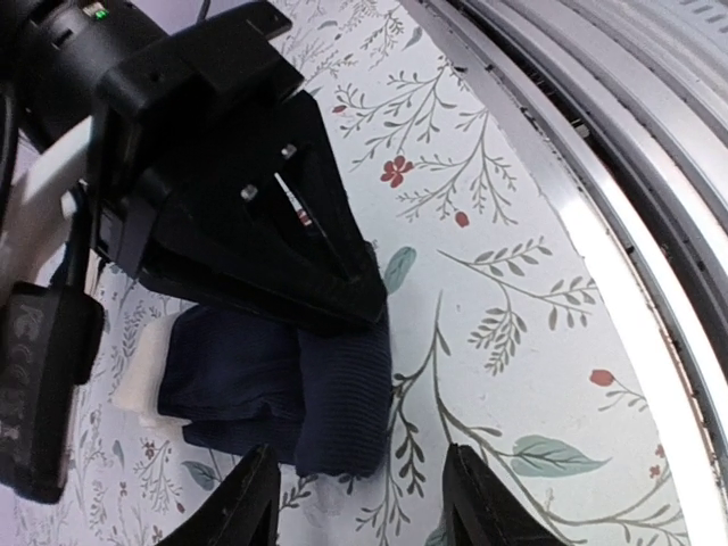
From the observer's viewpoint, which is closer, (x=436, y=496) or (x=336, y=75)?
(x=436, y=496)

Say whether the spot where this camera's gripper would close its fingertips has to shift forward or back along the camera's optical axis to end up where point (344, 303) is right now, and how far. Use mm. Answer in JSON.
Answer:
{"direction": "forward", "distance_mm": 30}

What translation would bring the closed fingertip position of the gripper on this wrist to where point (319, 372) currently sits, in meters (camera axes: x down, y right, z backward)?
(-0.014, -0.015, -0.043)

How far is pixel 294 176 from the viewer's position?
0.422 feet

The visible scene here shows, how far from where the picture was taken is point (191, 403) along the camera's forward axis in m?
0.173

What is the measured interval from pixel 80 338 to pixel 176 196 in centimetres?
4.0

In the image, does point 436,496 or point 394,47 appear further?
point 394,47

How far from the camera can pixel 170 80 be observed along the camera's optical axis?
0.068 metres

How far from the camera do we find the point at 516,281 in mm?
141

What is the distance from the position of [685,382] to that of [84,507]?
40.8cm

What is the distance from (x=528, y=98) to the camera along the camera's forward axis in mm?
191

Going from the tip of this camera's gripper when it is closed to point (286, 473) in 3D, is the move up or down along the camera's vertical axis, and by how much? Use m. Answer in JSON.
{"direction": "down", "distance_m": 0.042}

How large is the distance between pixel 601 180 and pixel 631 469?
0.406 feet

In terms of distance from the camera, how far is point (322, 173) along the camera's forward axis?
124mm

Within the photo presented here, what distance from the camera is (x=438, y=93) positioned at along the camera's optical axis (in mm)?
202

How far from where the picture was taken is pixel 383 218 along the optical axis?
0.186 metres

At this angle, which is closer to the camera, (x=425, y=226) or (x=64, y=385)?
(x=64, y=385)

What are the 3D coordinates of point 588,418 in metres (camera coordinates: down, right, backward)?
(0.051, 0.076, -0.108)

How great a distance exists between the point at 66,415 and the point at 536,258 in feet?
0.514

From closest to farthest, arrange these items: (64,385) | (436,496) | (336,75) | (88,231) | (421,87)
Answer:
(64,385) → (88,231) → (436,496) → (421,87) → (336,75)

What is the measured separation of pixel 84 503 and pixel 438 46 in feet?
1.481

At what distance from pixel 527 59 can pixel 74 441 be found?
0.478 metres

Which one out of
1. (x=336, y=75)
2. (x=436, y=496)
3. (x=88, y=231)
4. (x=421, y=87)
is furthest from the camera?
(x=336, y=75)

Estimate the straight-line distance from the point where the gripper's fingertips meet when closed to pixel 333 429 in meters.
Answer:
0.032

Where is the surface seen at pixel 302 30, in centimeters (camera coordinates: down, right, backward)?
(-23.7, -5.9, -33.6)

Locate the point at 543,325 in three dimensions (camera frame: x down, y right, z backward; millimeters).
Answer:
(21, 66, -129)

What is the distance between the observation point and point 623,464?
3.75 inches
